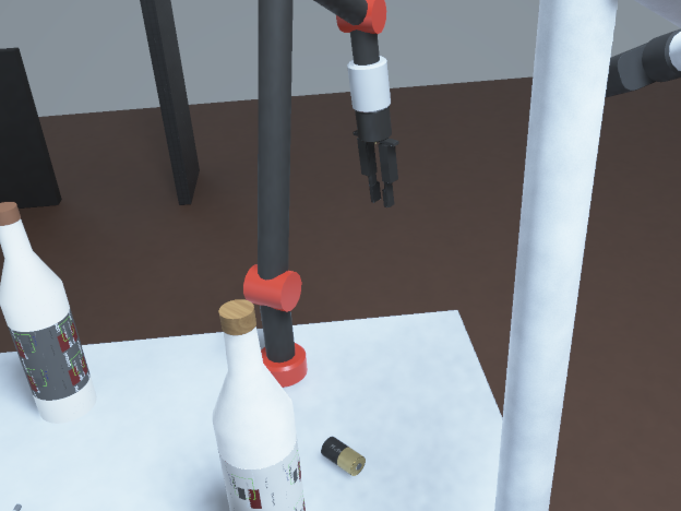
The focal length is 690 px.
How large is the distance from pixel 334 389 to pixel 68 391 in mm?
352

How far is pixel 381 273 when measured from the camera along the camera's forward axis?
2.817 m

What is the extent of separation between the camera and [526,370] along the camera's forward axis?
1.577 feet

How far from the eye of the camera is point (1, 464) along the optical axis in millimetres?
861

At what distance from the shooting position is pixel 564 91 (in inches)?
15.48

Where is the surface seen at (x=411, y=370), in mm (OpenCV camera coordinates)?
(101, 163, 976)

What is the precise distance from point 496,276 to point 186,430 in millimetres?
2027

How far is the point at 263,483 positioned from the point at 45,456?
380 millimetres

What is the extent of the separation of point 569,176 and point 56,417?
0.766 m

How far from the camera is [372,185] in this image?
1187 millimetres

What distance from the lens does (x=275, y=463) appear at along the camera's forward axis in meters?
0.636

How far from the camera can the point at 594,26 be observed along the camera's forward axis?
1.237 ft

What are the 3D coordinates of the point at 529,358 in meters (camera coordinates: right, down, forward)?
(0.130, 0.071, 0.475)

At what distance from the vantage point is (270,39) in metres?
0.799
